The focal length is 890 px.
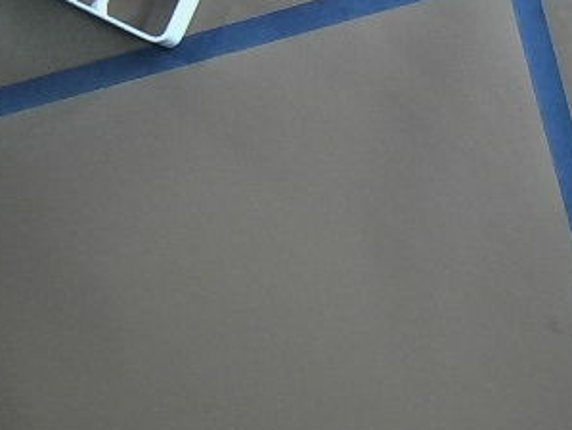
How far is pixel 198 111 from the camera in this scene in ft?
1.05

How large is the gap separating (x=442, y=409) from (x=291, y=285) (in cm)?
6.9

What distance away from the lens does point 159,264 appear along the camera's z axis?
1.060 feet

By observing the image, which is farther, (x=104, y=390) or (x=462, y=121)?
(x=104, y=390)

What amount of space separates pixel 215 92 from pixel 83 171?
0.05 metres

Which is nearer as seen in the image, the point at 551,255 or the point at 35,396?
the point at 551,255

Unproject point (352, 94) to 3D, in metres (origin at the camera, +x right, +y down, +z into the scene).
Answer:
(0.023, -0.042, 0.310)

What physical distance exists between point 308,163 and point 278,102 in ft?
0.08

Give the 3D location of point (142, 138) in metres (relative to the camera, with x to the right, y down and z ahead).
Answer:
(-0.050, -0.027, 0.323)

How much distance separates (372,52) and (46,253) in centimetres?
13.5

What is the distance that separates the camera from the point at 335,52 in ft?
1.02

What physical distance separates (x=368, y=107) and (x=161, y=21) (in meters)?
0.08

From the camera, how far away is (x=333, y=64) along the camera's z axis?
0.31m

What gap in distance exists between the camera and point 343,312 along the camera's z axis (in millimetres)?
313

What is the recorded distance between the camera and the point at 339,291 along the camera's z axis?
31.3 cm

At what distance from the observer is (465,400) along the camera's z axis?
0.31 m

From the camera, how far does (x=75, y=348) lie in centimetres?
32.9

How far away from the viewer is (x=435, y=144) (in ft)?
1.00

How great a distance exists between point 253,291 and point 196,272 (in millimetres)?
21

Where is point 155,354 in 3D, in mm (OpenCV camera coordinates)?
(-45, 49, 324)

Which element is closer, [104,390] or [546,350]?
[546,350]
